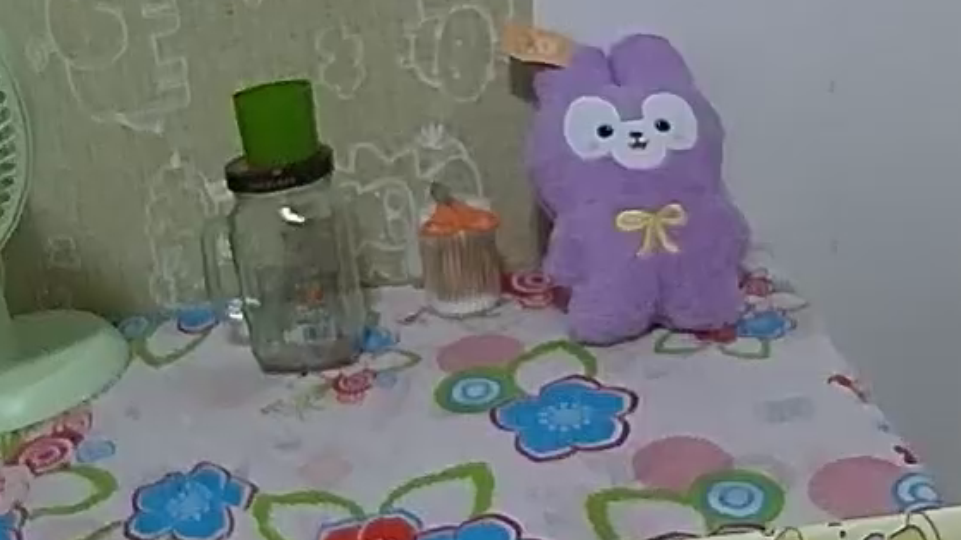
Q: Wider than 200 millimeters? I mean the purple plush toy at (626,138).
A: Nope
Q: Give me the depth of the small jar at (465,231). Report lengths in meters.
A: Close to 0.71 meters.
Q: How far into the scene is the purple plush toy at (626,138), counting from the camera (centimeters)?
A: 69 centimeters.
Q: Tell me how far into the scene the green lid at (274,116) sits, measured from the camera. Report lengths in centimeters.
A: Estimated at 64 centimeters.
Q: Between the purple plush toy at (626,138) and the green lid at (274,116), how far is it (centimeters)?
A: Approximately 23 centimeters.
